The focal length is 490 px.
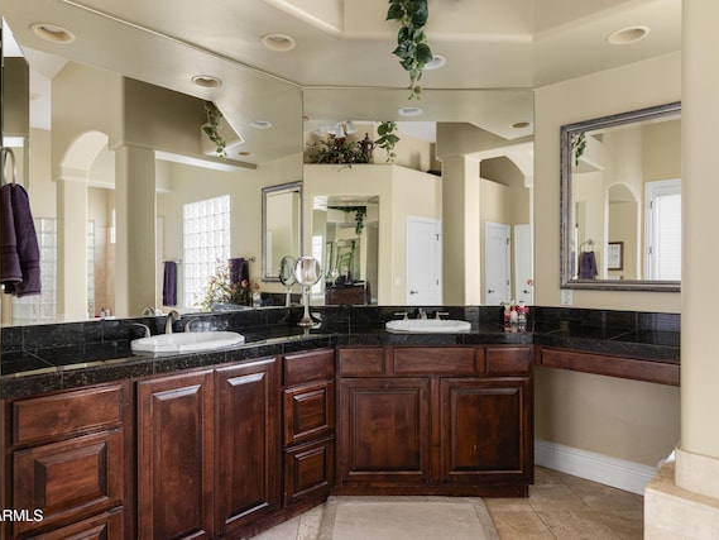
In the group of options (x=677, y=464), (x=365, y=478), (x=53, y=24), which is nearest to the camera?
(x=677, y=464)

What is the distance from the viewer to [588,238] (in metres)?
2.86

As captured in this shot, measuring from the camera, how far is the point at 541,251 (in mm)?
3057

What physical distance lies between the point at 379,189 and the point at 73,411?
6.79 ft

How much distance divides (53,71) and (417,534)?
264 cm

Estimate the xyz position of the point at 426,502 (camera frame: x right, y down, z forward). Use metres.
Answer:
(0.35, 1.22, 2.58)

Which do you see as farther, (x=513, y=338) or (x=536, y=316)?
(x=536, y=316)

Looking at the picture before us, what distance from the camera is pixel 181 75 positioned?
2594 millimetres

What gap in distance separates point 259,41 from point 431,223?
1.45 m

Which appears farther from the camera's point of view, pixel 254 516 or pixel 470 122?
pixel 470 122

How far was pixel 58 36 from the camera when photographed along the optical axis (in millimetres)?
2175

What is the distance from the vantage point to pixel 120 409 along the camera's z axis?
1.77m

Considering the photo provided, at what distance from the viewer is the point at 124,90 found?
241 centimetres

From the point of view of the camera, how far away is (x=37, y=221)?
6.77 ft

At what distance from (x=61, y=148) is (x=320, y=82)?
151 centimetres

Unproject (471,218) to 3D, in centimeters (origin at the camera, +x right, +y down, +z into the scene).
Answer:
(72, -33, 316)

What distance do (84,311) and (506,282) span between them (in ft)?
7.73

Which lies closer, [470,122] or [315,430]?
[315,430]

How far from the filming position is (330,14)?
232 centimetres

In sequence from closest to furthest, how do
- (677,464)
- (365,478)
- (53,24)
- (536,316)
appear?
(677,464) → (53,24) → (365,478) → (536,316)

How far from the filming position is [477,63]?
8.94ft

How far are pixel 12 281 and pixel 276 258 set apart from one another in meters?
1.50

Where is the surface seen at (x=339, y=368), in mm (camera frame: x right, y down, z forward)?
(-105, 514, 2554)
